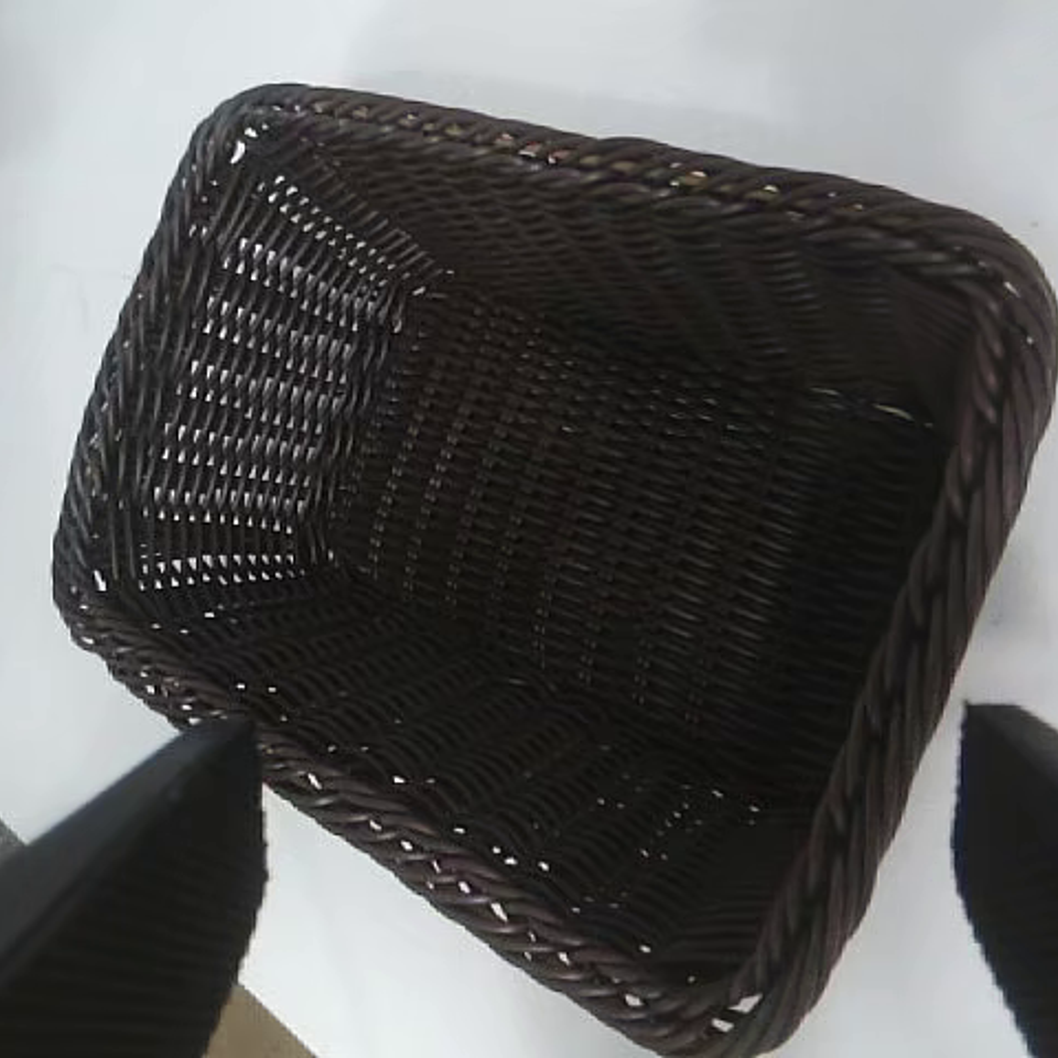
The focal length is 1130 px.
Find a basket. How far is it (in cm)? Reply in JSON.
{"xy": [911, 662], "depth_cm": 21.3}
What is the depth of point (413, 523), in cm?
40.8
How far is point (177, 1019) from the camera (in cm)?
10.0
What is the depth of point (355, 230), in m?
0.408
